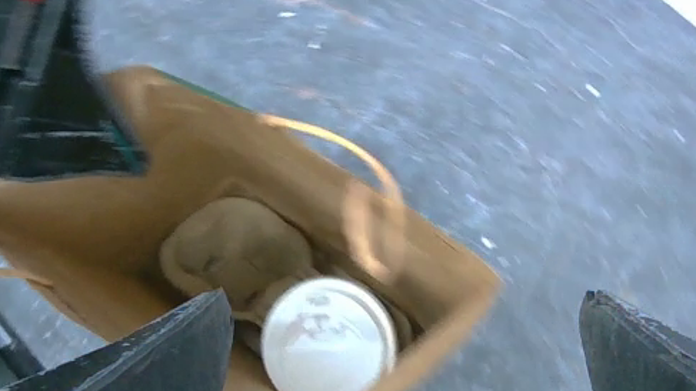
forward gap from the jaw tips along the gripper's axis to the white lid at x=327, y=324 (metres) ... 0.125
side offset from the fingertips to the white lid at x=327, y=324 (metres; use signs: + is left) ... 0.052
